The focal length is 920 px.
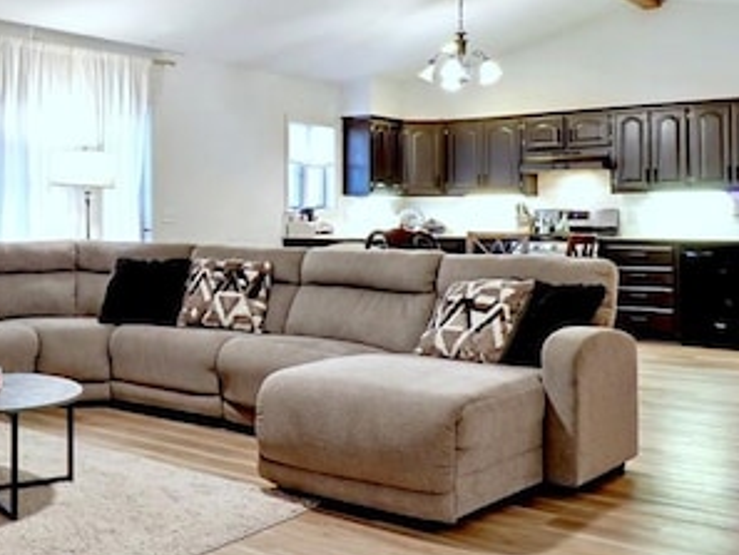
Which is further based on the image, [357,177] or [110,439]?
[357,177]

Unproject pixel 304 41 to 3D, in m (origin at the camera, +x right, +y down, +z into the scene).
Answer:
(-0.56, -2.02, 7.70)

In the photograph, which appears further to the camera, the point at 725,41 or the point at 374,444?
the point at 725,41

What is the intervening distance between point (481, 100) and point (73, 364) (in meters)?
5.71

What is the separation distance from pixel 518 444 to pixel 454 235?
6084 millimetres

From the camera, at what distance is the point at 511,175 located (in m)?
9.20

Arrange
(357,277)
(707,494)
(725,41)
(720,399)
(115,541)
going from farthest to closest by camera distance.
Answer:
(725,41), (720,399), (357,277), (707,494), (115,541)

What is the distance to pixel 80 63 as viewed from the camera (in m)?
6.54

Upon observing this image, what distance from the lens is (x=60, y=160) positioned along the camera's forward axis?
233 inches

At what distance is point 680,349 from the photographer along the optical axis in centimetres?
779

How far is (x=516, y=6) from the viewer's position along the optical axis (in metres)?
7.99

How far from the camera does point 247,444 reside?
4.36 m

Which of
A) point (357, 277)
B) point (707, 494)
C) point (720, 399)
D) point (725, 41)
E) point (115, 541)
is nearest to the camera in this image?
point (115, 541)

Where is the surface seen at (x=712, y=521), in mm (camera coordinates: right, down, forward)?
(1192, 850, 3446)

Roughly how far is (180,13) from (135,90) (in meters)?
0.80

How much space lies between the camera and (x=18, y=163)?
615 cm

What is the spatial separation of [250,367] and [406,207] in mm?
5687

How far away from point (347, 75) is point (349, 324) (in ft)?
16.1

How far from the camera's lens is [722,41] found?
8.19 meters

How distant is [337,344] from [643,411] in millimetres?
1910

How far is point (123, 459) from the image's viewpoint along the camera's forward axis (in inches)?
156

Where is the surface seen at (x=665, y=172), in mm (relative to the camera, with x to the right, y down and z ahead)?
(2568, -930, 8362)

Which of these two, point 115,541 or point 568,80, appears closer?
point 115,541
